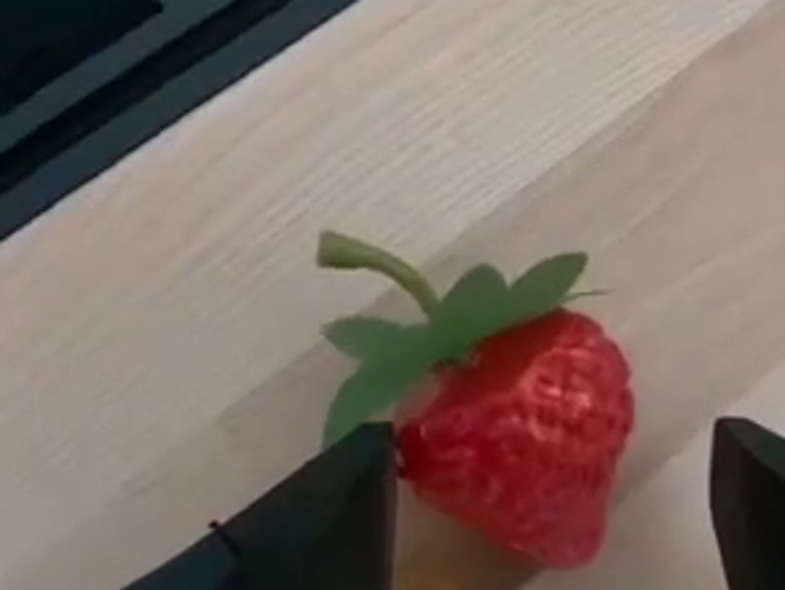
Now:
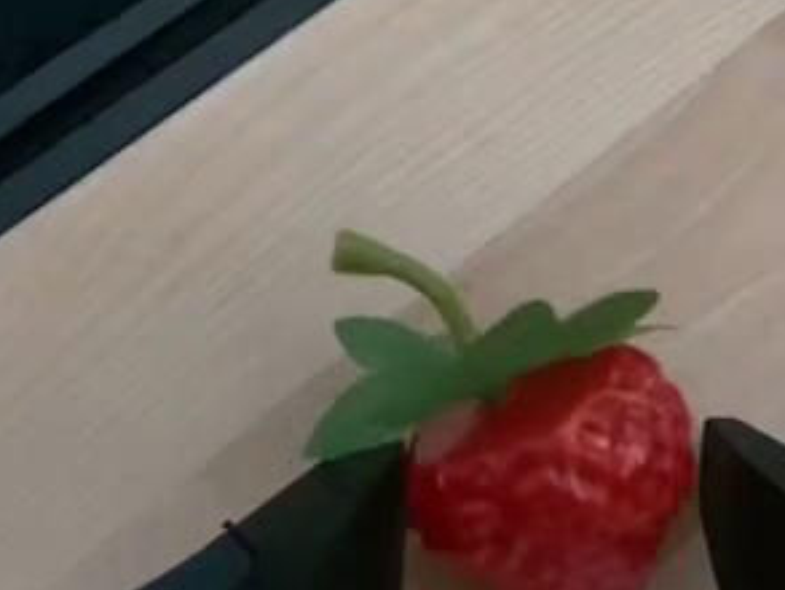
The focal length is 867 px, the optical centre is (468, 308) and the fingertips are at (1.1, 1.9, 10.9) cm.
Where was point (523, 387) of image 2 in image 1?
[487, 349]
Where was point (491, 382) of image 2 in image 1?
[460, 346]
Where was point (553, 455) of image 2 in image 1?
[516, 405]
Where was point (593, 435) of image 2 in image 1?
[547, 386]
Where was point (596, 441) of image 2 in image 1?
[549, 390]
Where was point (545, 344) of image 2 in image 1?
[501, 309]
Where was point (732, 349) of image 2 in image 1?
[680, 324]
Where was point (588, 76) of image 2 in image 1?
[560, 84]
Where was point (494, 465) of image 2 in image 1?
[467, 416]
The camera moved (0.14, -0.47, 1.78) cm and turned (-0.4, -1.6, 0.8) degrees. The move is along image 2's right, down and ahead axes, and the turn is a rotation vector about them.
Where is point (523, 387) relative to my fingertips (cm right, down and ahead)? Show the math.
In image 1: (487, 349)
Lens distortion: small
Corrected for the turn = (487, 349) rotated by (0.4, 1.6, -0.8) degrees = (512, 343)
Parallax in y = 343 - 387 = -44 px
Pixels from centre = 343 - 308 = 35 px
Depth = (focal length × move down - pixels from centre × move ahead) / parallax = (867 × (-0.47) - 35 × 1.78) / (-44) = (-407.49 - 62.3) / (-44) = -469.79 / (-44) = 10.7 cm
Right of the camera = (x - centre x) × depth / focal length = (523 - 468) × 10.7 / 867 = 0.7 cm
Down from the camera = (y - centre y) × depth / focal length = (387 - 308) × 10.7 / 867 = 1.0 cm
Offset = (right, down, depth) - fingertips = (0.7, 1.0, 10.7) - (1.1, 1.9, 10.9) = (-0.4, -0.9, -0.2) cm
Between the fingers? yes
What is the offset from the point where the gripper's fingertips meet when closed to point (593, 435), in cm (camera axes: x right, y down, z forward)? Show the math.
In image 1: (547, 386)
Lens distortion: small
Corrected for the turn = (547, 386) rotated by (0.4, 1.6, -0.8) degrees = (572, 379)
Parallax in y = 379 - 435 = -56 px
Pixels from centre = 379 - 308 = 71 px
Depth = (focal length × move down - pixels from centre × move ahead) / parallax = (867 × (-0.47) - 71 × 1.78) / (-56) = (-407.49 - 126.38) / (-56) = -533.87 / (-56) = 9.5 cm
Right of the camera = (x - centre x) × depth / focal length = (593 - 468) × 9.5 / 867 = 1.4 cm
Down from the camera = (y - centre y) × depth / focal length = (435 - 308) × 9.5 / 867 = 1.4 cm
Offset = (right, down, depth) - fingertips = (1.4, 1.4, 9.5) - (1.1, 1.9, 10.9) = (0.3, -0.5, -1.4) cm
Between the fingers? yes
